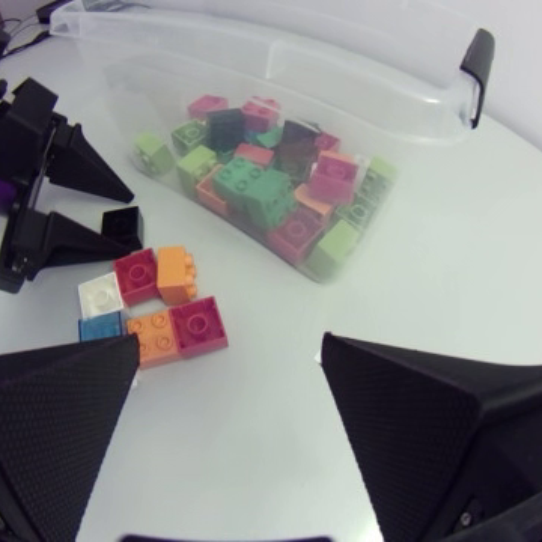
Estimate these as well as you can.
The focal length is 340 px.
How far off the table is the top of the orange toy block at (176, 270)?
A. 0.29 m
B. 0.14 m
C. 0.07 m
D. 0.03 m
D.
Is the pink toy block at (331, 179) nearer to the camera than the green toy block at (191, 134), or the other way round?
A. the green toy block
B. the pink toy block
B.
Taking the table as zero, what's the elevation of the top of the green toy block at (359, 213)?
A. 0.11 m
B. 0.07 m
A.
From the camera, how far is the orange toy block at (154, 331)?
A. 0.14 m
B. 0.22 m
B.
